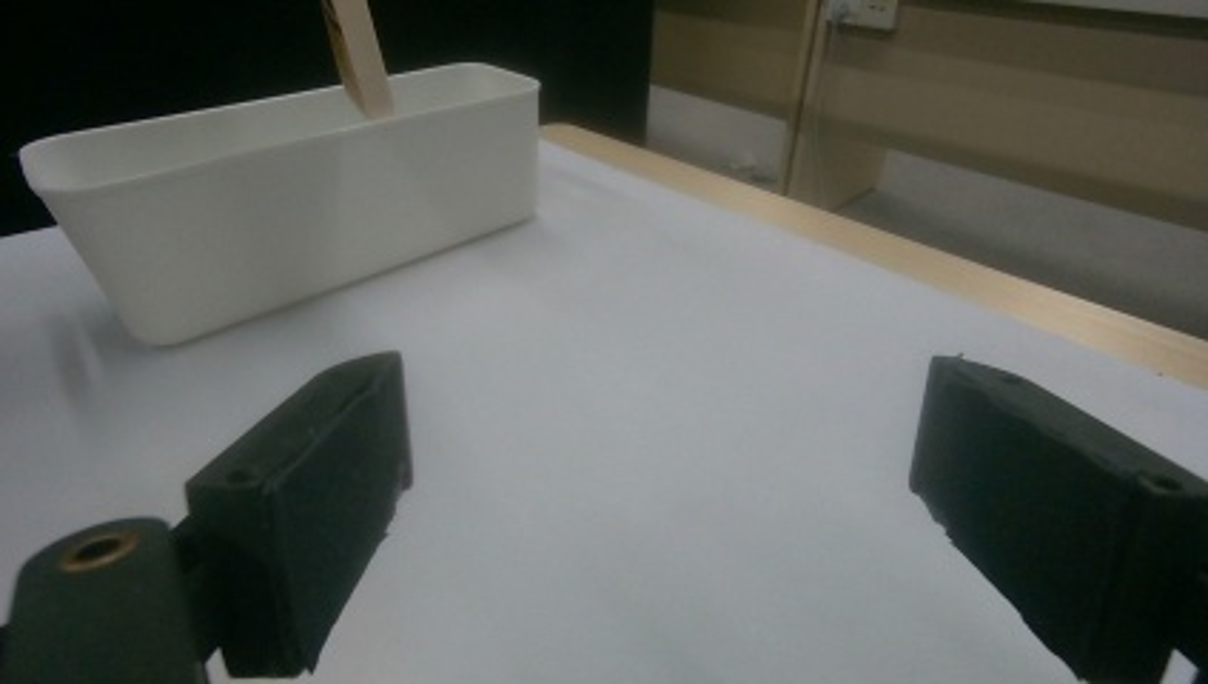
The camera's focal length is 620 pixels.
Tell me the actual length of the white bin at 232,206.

26 cm

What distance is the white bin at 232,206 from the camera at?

32 cm

